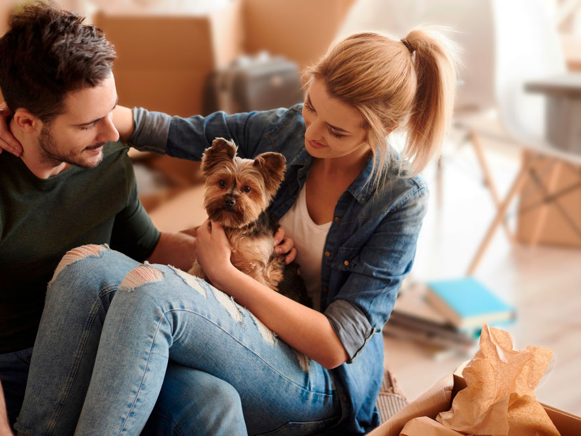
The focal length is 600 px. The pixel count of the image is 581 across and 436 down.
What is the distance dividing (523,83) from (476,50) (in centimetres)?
54

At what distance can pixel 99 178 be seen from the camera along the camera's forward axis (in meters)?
1.47

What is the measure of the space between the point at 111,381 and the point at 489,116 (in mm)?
3337

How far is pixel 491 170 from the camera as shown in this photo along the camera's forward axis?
15.1 ft

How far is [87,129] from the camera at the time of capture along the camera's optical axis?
1.29m

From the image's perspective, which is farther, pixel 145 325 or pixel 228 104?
pixel 228 104

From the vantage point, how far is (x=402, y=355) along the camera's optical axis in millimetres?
2648

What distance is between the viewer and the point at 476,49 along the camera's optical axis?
3275 millimetres

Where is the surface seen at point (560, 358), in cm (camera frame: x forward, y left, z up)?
(263, -118, -61)

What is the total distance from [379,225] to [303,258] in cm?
25

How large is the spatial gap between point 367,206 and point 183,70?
2.67m

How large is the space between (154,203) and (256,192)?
2002mm

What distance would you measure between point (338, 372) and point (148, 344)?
48 cm

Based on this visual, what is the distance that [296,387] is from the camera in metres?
1.32

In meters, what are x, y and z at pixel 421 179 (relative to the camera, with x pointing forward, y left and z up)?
(1.38, -0.30, 0.09)

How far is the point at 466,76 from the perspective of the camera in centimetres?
338

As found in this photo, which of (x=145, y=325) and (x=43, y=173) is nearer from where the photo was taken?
(x=145, y=325)

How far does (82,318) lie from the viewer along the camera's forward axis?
1.22 metres

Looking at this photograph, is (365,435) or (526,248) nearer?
(365,435)

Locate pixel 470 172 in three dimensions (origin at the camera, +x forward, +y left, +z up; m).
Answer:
(4.60, -1.37, 0.35)

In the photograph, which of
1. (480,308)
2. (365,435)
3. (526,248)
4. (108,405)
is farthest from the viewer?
(526,248)

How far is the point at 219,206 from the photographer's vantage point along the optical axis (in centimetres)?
145

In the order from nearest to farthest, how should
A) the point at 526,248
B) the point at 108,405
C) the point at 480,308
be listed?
the point at 108,405 < the point at 480,308 < the point at 526,248
